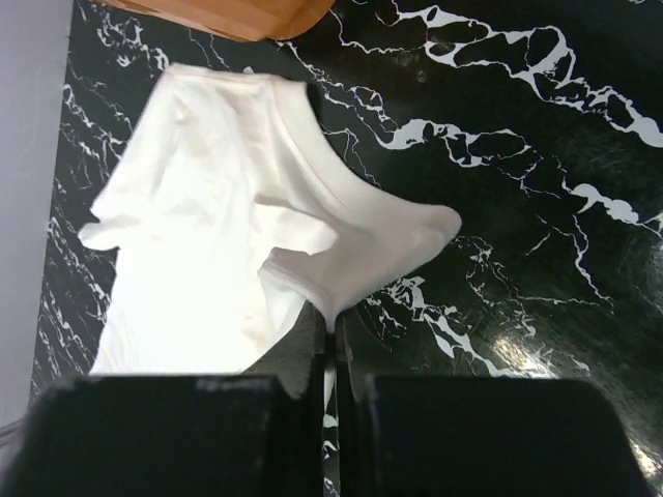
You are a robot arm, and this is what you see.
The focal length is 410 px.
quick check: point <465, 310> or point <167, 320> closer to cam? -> point <465, 310>
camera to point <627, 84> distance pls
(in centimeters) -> 17 cm
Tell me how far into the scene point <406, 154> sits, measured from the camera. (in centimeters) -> 24 cm
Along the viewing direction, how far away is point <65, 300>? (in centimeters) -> 63 cm
